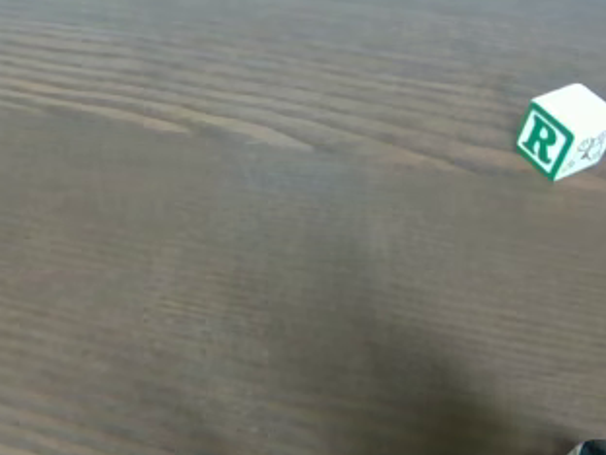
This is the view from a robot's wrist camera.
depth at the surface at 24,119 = 32 centimeters.
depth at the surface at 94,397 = 22 centimeters.
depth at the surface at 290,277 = 26 centimeters.
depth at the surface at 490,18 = 40 centimeters.
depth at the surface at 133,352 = 23 centimeters.
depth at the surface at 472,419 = 23 centimeters.
